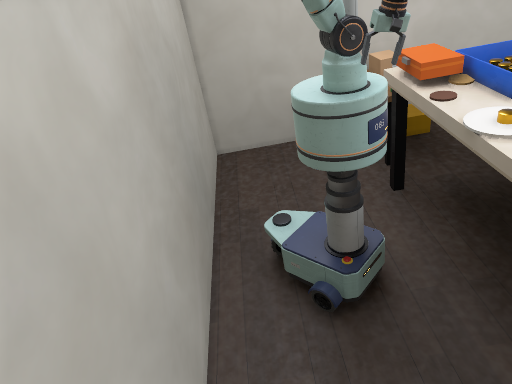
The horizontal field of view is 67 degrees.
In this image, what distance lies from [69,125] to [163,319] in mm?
649

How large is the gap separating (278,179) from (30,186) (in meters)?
2.275

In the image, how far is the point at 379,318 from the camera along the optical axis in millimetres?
1677

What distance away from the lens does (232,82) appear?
304.8 centimetres

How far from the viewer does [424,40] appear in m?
2.979

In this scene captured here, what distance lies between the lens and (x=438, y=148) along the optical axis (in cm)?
282.9

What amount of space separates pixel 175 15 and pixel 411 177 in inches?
73.01

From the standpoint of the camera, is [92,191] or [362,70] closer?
[92,191]

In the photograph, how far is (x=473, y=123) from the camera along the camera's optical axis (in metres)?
1.398

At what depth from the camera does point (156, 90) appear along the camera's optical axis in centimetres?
157.6

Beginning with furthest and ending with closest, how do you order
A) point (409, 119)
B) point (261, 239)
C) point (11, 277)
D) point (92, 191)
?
1. point (409, 119)
2. point (261, 239)
3. point (92, 191)
4. point (11, 277)

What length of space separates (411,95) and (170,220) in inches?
50.41

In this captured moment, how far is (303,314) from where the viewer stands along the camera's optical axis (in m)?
1.762

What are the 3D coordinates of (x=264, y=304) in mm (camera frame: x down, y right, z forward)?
(542, 41, 1850)

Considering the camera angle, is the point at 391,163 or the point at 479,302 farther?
the point at 391,163

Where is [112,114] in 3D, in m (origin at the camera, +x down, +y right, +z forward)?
(-0.209, -0.387, 1.036)

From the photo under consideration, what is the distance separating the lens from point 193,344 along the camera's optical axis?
145.3 centimetres

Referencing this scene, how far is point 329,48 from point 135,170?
29.20 inches

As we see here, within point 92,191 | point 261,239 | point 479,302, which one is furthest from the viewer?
point 261,239

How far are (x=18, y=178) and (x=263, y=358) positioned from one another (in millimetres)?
1302

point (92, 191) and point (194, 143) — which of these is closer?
point (92, 191)

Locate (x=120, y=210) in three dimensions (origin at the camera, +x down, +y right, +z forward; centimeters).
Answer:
(4.7, -34.4, 97.5)

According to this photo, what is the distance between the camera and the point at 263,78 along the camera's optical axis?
3048 millimetres
